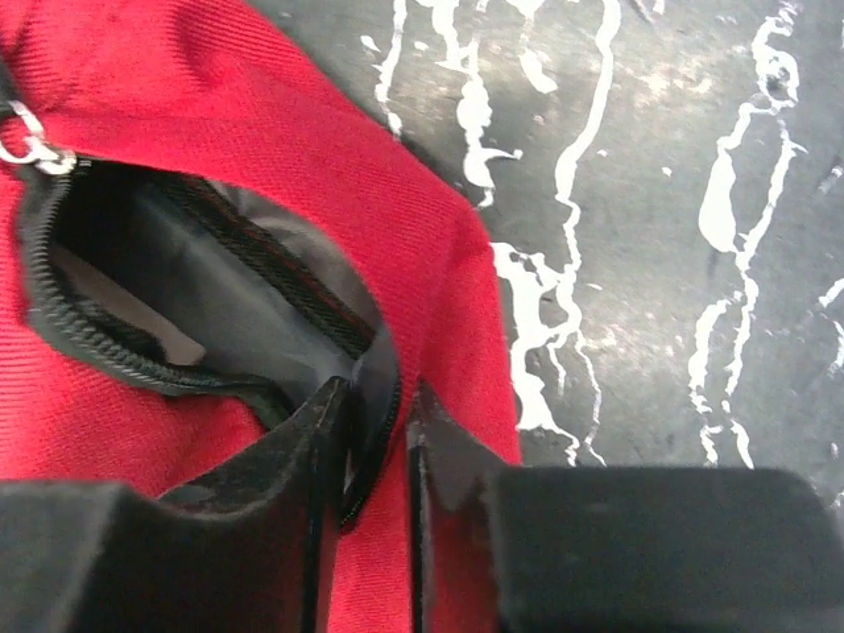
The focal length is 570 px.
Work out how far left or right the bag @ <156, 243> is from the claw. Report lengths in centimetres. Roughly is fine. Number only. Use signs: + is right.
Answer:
-7
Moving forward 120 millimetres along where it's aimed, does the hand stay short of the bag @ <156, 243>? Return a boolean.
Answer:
false
